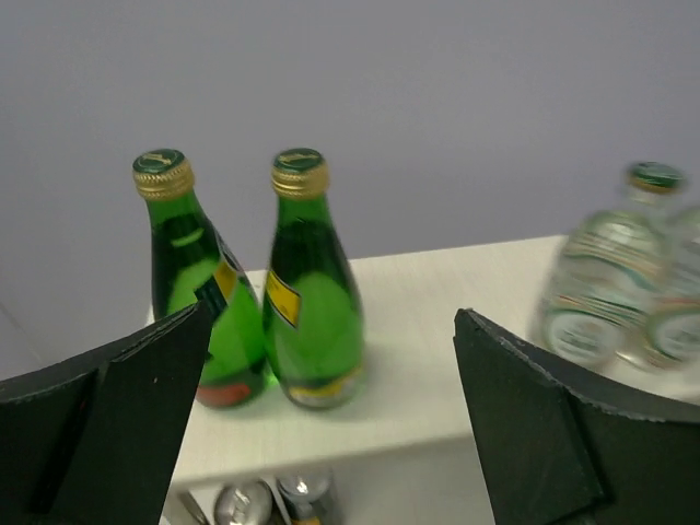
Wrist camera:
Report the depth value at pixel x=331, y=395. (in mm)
291mm
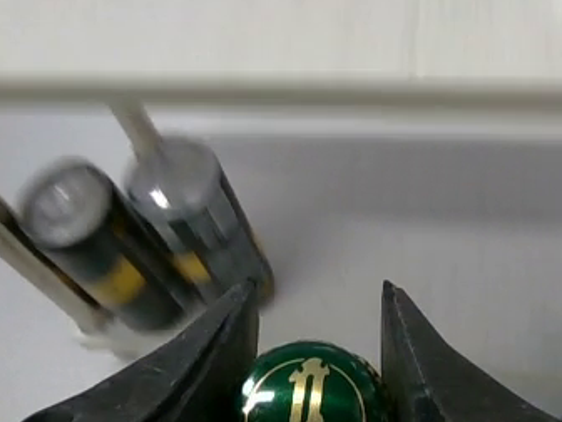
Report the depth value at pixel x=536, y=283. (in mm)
448mm
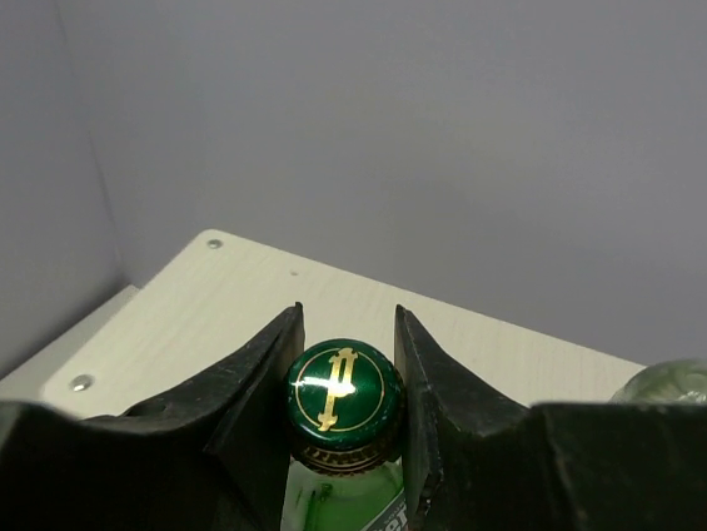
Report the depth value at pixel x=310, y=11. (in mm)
447mm
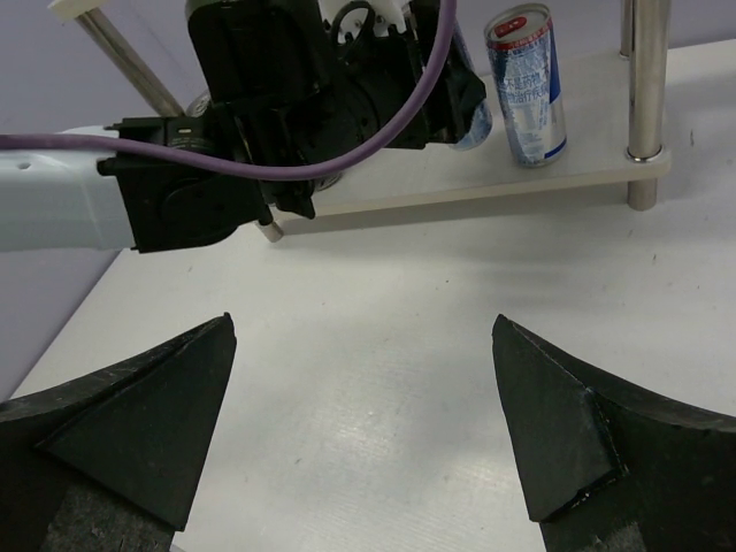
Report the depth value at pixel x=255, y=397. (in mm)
494mm
